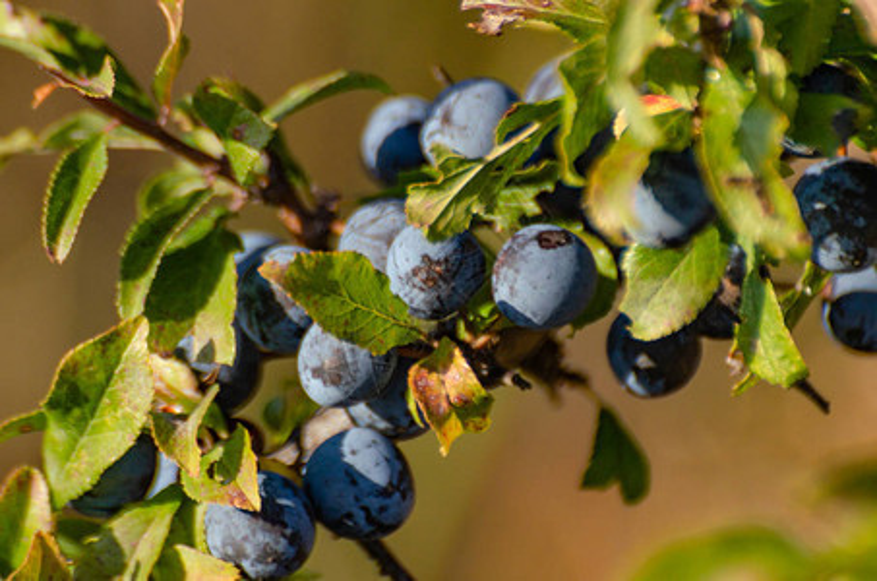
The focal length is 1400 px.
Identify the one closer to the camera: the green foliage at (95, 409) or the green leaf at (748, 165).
green leaf

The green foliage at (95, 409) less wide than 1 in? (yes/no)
Yes

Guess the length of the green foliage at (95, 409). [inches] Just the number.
1.0

